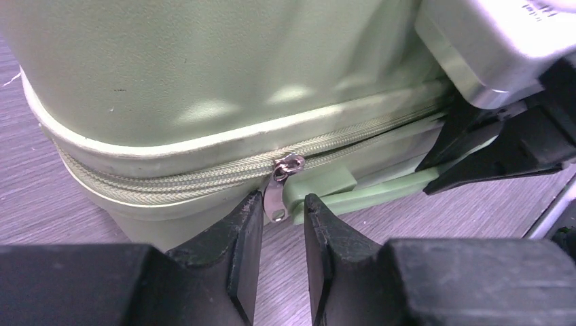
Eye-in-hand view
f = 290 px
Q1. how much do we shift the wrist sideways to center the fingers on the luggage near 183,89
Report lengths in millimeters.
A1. left 28 millimeters

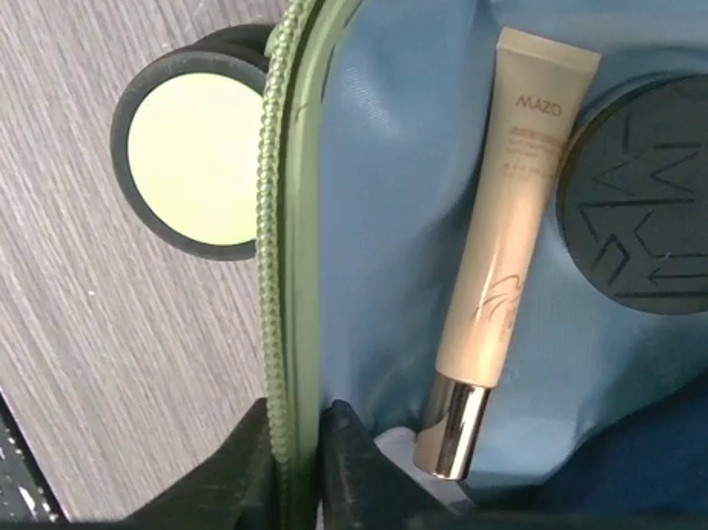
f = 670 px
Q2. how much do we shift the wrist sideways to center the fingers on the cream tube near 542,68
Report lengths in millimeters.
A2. right 64 millimeters

